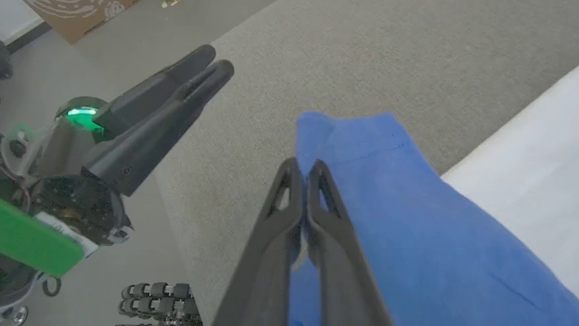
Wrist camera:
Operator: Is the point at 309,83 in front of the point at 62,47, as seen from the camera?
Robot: yes
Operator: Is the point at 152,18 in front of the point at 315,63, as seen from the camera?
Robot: no
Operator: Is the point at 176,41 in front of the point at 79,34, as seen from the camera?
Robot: yes
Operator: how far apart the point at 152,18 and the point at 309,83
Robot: about 123.3 centimetres
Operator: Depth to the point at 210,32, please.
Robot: about 115.4 centimetres
